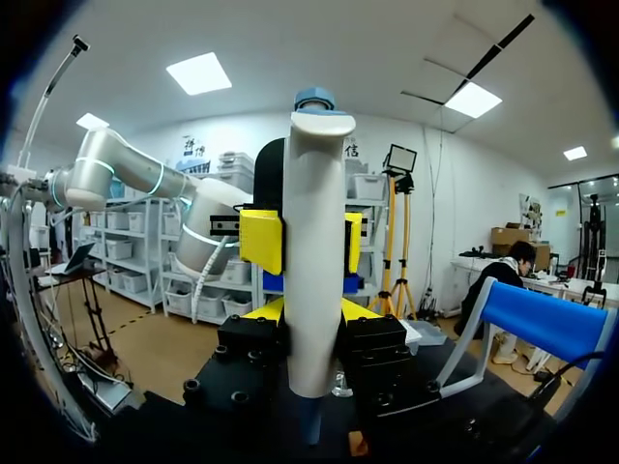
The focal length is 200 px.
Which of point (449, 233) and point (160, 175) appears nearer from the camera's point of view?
point (160, 175)

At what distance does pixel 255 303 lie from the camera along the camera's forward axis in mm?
1757

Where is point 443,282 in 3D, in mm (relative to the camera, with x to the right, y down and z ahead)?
(1776, 780, 2308)

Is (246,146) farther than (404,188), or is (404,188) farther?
(246,146)

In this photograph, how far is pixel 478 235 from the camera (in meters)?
2.336

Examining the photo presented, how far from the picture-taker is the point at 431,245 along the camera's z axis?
2.320 m

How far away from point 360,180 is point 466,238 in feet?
6.420

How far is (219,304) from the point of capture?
6.019 feet

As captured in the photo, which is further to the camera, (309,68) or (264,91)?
(264,91)

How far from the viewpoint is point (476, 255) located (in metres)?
1.711

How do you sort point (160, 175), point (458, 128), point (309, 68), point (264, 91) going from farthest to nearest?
point (458, 128), point (264, 91), point (309, 68), point (160, 175)

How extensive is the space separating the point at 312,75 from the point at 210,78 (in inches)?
42.61

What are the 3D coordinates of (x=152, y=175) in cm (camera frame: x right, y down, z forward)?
(-43.7, -13.6, 41.3)

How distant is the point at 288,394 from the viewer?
314 mm

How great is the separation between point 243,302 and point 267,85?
2.338 metres

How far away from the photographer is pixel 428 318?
81.74 inches

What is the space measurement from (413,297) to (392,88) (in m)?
2.518

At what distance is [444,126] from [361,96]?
54.18 inches

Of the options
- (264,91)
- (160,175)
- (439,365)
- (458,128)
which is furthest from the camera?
(458,128)

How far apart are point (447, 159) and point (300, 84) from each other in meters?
2.203

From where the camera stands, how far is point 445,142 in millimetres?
2363

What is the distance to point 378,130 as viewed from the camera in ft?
7.717

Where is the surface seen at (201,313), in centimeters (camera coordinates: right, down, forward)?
(-119.0, 93.5, 178.9)
